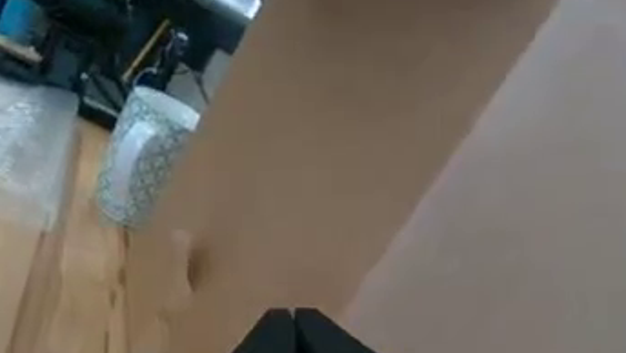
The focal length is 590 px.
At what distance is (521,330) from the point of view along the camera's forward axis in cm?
20.3

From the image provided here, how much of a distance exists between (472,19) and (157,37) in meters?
0.504

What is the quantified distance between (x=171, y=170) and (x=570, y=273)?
334 mm

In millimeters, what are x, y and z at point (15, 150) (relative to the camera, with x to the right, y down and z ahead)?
(-274, -25, 519)

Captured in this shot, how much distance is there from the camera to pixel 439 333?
0.637 feet

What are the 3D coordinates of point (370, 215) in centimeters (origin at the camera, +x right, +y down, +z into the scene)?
(1.8, 1.3, 19.5)

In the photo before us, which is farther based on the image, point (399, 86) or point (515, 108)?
point (399, 86)

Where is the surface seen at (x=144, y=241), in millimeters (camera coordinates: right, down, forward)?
(-126, 48, 427)

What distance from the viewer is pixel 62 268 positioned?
1.280 ft

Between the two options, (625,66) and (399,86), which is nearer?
(625,66)

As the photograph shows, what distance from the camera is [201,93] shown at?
66.0 cm

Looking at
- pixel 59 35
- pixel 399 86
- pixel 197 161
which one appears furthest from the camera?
pixel 59 35

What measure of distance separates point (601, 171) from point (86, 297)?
312 millimetres

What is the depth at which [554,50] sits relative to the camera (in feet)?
0.568

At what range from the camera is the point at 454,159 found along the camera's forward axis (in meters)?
0.176

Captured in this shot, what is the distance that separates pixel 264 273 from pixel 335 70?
3.67 inches

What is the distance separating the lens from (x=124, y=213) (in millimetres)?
484

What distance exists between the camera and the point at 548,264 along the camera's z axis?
19.7cm

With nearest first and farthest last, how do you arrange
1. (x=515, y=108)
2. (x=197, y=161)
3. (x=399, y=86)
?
(x=515, y=108)
(x=399, y=86)
(x=197, y=161)

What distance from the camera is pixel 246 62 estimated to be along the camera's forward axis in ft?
1.270

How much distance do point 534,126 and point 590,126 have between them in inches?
0.71

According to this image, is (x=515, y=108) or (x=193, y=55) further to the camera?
(x=193, y=55)

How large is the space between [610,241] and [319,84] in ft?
0.436
